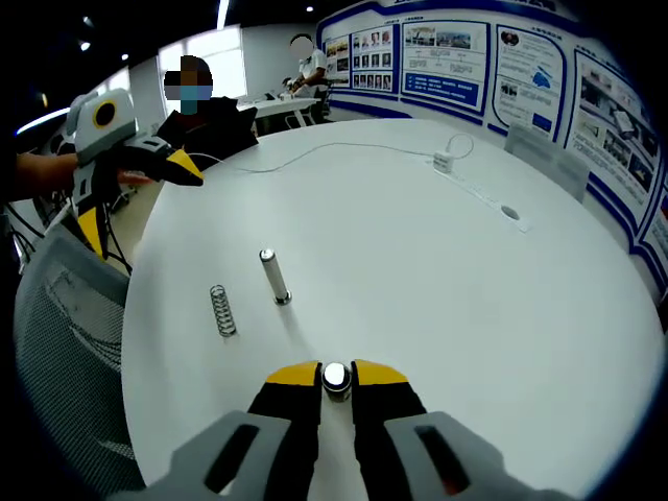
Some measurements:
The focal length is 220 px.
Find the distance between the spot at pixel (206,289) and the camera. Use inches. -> 7.9 in
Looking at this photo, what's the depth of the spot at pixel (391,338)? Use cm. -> 16.5 cm
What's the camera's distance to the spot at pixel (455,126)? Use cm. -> 177.3 cm
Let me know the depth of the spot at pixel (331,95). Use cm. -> 347.0 cm
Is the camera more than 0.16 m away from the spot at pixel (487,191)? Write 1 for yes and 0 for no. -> 1
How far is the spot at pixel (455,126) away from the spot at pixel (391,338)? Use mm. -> 2480 mm
